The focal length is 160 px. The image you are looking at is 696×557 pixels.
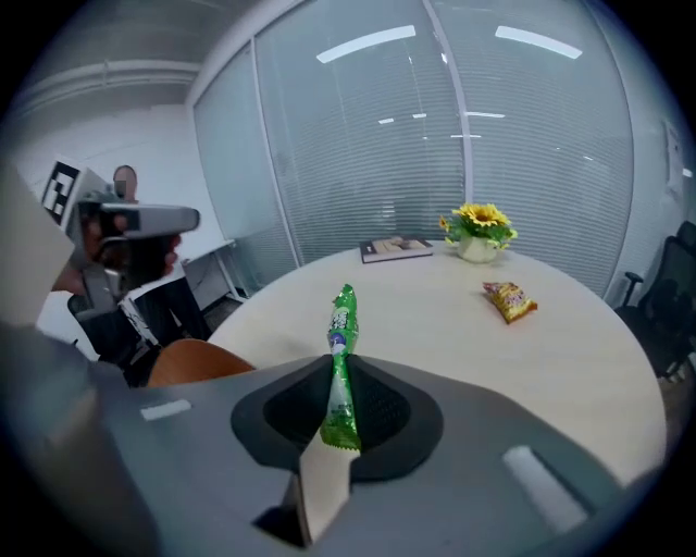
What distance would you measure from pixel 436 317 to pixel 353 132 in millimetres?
870

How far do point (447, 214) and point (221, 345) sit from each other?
0.93 meters

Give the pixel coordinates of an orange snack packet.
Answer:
(509, 300)

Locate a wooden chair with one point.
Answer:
(194, 358)

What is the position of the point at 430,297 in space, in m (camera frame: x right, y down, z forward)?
(0.183, 0.047, 0.329)

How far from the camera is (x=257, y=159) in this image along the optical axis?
934 millimetres

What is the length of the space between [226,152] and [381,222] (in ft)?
4.63

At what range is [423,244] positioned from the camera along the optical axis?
0.53 metres

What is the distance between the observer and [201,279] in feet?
4.74

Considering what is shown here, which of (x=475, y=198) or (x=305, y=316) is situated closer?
(x=305, y=316)

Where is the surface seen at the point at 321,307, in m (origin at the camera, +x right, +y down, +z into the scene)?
(-0.053, 0.072, 0.364)

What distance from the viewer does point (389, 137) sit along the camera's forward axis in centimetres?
60.4

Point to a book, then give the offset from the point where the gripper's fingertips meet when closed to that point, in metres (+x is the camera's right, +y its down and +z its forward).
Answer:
(395,249), offset (0.172, -0.138, 0.419)

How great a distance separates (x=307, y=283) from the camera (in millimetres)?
477

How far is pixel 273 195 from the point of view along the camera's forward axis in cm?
102.9

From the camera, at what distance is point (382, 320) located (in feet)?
0.98

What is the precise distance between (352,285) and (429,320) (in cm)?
20.9

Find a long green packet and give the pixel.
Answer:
(344,309)

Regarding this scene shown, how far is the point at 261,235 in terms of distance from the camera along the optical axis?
1.27 metres

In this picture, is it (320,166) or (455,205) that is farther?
(320,166)

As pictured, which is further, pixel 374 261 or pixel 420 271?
pixel 374 261
